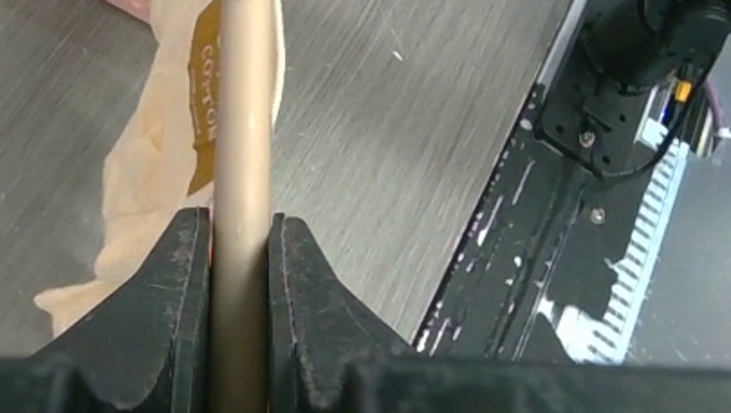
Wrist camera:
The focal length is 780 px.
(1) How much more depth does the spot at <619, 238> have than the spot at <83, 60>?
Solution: 11.4 cm
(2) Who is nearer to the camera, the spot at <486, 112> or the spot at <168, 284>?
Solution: the spot at <168, 284>
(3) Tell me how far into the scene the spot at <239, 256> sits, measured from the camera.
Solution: 12.9 cm
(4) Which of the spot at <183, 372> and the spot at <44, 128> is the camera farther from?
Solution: the spot at <44, 128>
